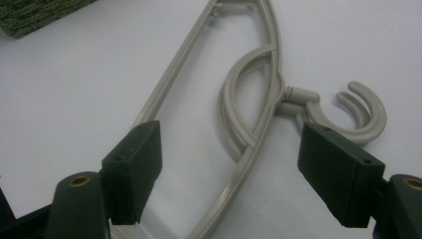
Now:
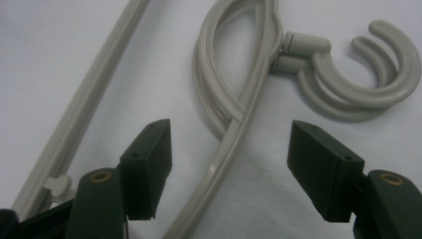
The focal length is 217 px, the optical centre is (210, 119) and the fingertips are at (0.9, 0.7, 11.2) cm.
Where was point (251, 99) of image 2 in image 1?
[261, 131]
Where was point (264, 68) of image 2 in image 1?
[271, 110]
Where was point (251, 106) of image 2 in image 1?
[261, 136]
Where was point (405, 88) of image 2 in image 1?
[376, 129]
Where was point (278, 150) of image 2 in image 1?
[281, 173]
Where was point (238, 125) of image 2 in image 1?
[251, 150]
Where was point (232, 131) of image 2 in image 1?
[247, 155]
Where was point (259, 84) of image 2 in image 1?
[267, 121]
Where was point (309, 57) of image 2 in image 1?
[304, 104]
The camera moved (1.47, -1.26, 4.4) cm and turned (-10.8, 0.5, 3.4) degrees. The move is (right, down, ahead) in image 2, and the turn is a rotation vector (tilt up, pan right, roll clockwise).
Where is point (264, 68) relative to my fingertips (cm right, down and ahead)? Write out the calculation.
Match in image 1: (271, 110)
Lens distortion: small
With the camera's turn undone = (271, 110) rotated by (10.8, -0.5, -3.4) degrees = (269, 65)
Disparity in x = 269 − 264 = 5 px, too small to triangulate
Depth by eye ≈ 13.6 cm
Right of the camera = (x − centre x) × depth / focal length = (264 − 210) × 13.6 / 217 = 3.4 cm
Down from the camera = (y − centre y) × depth / focal length = (68 − 119) × 13.6 / 217 = -3.2 cm
From the fingertips = (right, down, depth) − fingertips = (3.4, -3.2, 13.6) − (0.9, 0.7, 11.2) = (2.5, -3.9, 2.4) cm
Would the fingertips close on that exact spot? no
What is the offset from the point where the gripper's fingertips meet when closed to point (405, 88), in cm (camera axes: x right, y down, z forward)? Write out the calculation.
Match in image 1: (376, 129)
Lens distortion: small
With the camera's turn undone = (376, 129) rotated by (10.8, -0.5, -3.4) degrees = (374, 78)
Disparity in x = 374 − 405 = -31 px
Pixels from centre = 374 − 210 = 164 px
Depth = (focal length × move right − pixels from centre × move ahead) / disparity = (217 × 1.47 − 164 × 4.4) / (-31) = (318.99 − 721.6) / (-31) = -402.61 / (-31) = 13.0 cm
Right of the camera = (x − centre x) × depth / focal length = (405 − 210) × 13.0 / 217 = 11.7 cm
Down from the camera = (y − centre y) × depth / focal length = (88 − 119) × 13.0 / 217 = -1.9 cm
From the fingertips = (right, down, depth) − fingertips = (11.7, -1.9, 13.0) − (0.9, 0.7, 11.2) = (10.8, -2.6, 1.8) cm
Would the fingertips close on that exact spot? no
